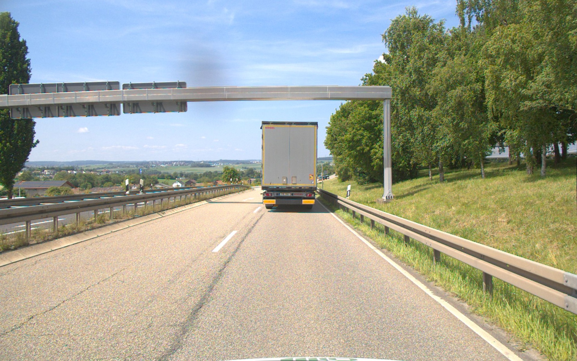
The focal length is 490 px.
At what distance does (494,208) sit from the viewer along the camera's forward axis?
16526mm

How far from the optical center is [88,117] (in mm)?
30190

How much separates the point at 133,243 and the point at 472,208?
40.1 feet

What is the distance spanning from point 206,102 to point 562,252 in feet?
74.4

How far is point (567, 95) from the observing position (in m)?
15.0

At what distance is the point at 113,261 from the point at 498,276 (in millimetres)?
6796

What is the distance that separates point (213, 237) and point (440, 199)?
1245cm

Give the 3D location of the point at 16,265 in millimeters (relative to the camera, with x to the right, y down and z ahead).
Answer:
(-5002, 1513, 8788)

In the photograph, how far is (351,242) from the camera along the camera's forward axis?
39.7ft

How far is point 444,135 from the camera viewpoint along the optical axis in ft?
97.9

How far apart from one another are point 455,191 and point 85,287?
19.8 m

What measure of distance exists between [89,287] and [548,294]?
5.87 meters

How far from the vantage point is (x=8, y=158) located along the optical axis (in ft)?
111

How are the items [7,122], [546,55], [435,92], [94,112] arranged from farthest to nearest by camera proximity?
[7,122], [94,112], [435,92], [546,55]

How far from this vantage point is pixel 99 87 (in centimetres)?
3016

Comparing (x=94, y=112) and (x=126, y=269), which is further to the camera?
(x=94, y=112)

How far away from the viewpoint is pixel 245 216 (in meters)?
19.7

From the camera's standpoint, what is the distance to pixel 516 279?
16.3 ft

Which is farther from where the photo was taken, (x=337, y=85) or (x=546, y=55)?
(x=337, y=85)

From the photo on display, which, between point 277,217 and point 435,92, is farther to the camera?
point 435,92

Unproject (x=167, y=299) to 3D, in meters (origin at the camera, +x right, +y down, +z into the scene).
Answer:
(-1.64, 1.51, 6.33)

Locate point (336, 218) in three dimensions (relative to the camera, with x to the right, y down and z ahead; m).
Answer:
(1.71, 1.54, 19.35)

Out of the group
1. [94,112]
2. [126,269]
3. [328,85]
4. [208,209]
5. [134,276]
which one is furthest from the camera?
[94,112]
